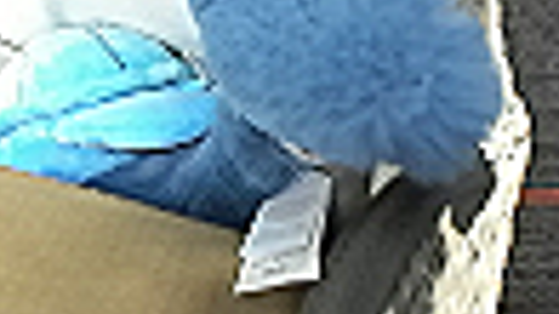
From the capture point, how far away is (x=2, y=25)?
12.96 inches

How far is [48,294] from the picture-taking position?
15.1 cm

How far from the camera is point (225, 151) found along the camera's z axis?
7.81 inches

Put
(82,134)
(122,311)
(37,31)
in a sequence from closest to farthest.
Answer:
(122,311)
(82,134)
(37,31)

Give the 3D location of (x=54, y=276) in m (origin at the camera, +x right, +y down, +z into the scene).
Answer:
(-0.075, 0.040, 0.157)

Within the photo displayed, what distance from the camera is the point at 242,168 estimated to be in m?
0.191

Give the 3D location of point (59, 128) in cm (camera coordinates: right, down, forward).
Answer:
(-11.4, -1.5, 24.4)

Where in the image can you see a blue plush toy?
(310, 42)

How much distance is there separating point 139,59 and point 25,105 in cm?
6.7

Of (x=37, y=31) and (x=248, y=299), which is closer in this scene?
(x=248, y=299)

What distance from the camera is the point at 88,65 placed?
0.257m

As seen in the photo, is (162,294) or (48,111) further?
(48,111)

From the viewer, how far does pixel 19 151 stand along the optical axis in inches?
9.74

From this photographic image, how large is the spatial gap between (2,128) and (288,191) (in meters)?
0.171

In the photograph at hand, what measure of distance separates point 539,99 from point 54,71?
26.8 cm

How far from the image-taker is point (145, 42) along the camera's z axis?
0.900 ft

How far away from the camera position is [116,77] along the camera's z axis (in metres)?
0.256
